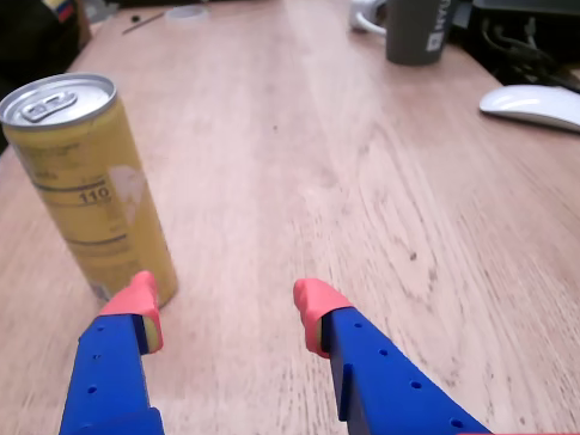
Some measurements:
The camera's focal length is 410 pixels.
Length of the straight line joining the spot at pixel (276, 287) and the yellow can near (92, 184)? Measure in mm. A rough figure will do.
About 126 millimetres apart.
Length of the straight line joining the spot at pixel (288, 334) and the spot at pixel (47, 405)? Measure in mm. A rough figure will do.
About 134 millimetres apart.
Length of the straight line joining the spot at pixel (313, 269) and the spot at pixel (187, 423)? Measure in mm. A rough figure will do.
About 124 millimetres apart.
